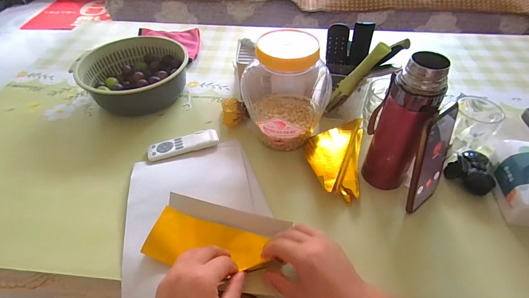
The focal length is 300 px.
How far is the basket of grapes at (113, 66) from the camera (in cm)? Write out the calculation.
Edge pixels: (72, 75), (186, 75)
True span ~ 25.6 cm
Span in the image = 186 - 72 = 114 px
Depth = focal length * true span / span in the image = 300 * 25.6 / 114 = 67.4 cm
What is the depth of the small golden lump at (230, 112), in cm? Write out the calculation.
Edge pixels: (232, 97), (232, 127)
True span ~ 6.0 cm
Span in the image = 127 - 97 = 30 px
Depth = focal length * true span / span in the image = 300 * 6.0 / 30 = 60.0 cm
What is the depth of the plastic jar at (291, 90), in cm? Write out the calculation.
Edge pixels: (285, 28), (285, 151)
True span ~ 21.7 cm
Span in the image = 151 - 28 = 123 px
Depth = focal length * true span / span in the image = 300 * 21.7 / 123 = 52.9 cm
